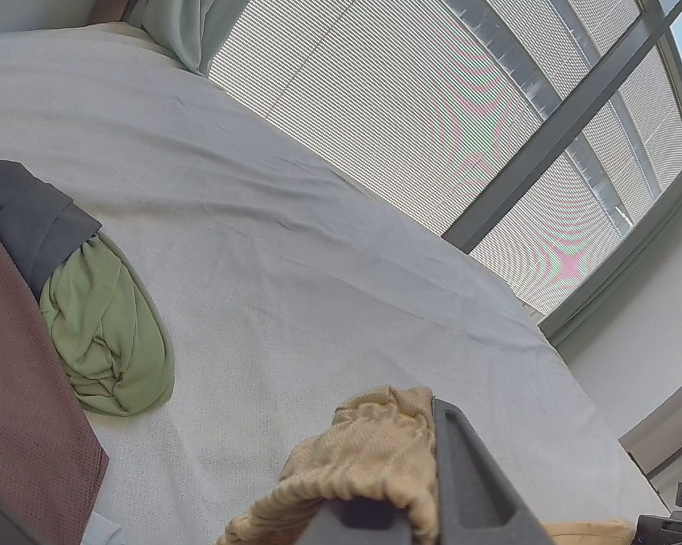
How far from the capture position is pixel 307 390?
0.34m

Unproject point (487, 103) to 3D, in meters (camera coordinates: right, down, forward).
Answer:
(0.603, -0.726, 1.146)

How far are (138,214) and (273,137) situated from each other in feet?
2.11

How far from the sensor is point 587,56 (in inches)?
39.87

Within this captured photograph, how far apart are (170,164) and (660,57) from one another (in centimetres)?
219.7

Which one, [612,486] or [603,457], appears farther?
[603,457]

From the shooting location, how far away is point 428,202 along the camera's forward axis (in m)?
1.42

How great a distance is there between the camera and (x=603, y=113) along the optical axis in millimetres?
1091

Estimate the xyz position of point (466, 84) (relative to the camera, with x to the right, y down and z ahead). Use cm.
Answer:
(48.1, -76.5, 109.1)

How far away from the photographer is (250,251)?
0.46 m

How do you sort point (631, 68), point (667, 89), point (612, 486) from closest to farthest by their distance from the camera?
point (612, 486), point (631, 68), point (667, 89)

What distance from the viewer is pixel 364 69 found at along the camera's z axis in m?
1.02

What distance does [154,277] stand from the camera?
0.32m

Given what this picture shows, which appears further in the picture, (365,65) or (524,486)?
(365,65)

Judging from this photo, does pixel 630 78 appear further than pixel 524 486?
Yes

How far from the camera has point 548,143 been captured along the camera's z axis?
1174 millimetres

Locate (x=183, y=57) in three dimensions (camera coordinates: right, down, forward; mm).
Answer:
(-498, -611, 804)

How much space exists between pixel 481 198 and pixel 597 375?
1.35 meters

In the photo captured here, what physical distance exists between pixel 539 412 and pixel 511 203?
102.0 cm

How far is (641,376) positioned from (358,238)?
1.89 metres

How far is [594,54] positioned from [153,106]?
5.847 ft

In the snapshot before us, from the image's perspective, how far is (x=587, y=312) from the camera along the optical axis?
1.64 m

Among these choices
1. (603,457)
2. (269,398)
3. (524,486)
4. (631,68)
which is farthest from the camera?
(631,68)
